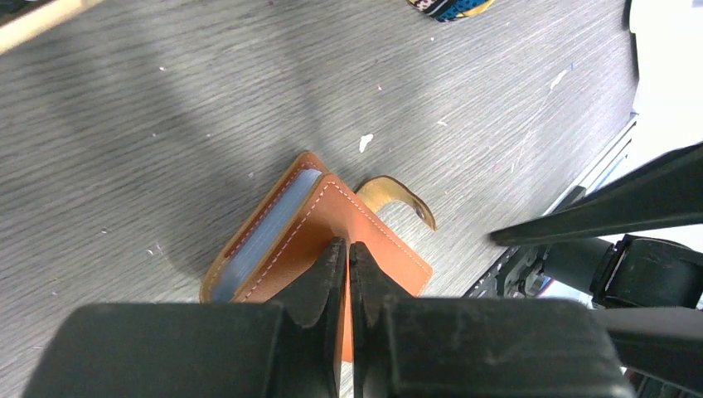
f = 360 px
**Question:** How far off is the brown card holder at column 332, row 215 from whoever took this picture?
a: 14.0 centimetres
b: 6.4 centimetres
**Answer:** a

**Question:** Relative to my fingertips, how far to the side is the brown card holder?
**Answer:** left 0.5 centimetres

